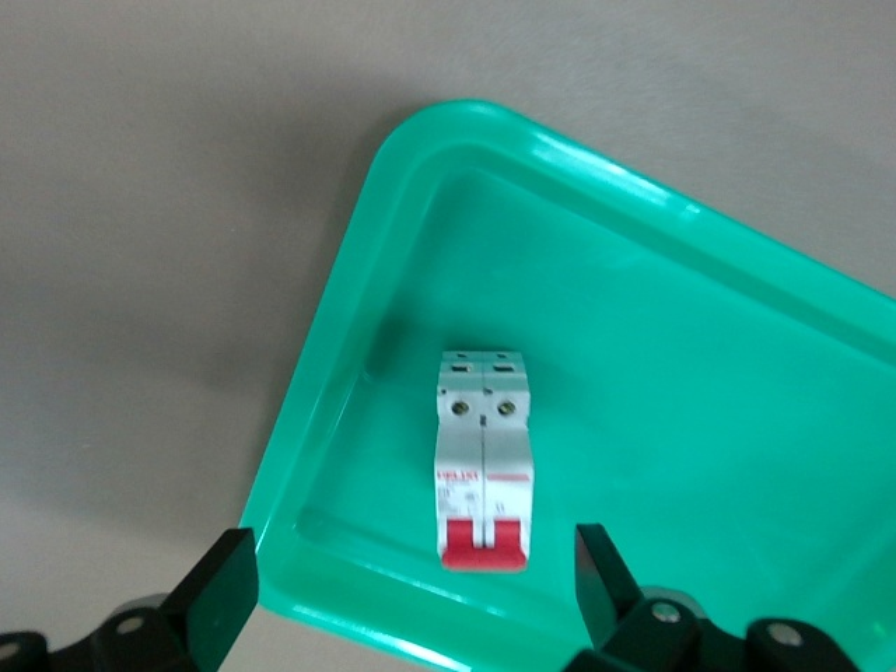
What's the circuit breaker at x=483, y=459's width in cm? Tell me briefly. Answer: Approximately 3.4 centimeters.
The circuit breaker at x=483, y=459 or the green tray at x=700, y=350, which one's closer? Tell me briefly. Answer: The nearer one is the circuit breaker.
